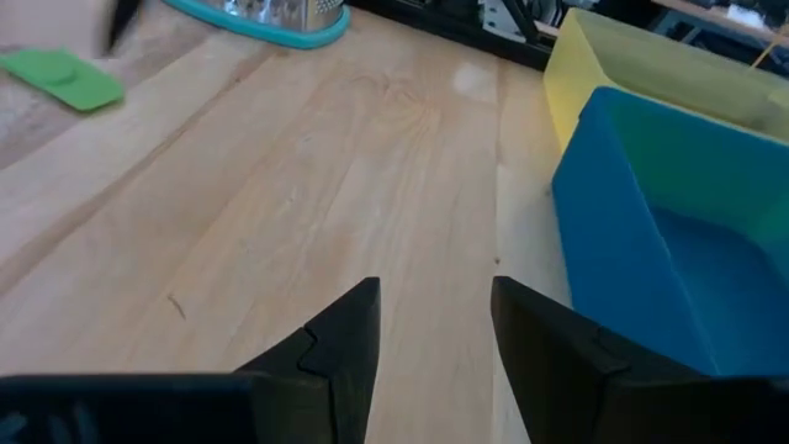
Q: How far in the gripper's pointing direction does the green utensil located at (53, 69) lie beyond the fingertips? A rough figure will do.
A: 14cm
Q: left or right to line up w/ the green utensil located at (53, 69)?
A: left
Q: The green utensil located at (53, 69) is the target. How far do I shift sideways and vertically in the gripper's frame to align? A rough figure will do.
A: left 20cm / up 6cm
